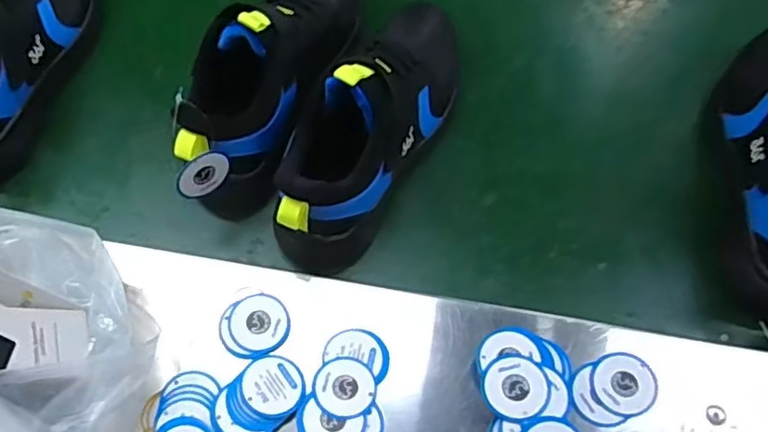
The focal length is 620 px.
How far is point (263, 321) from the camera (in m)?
0.498
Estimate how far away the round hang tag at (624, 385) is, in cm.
47.0
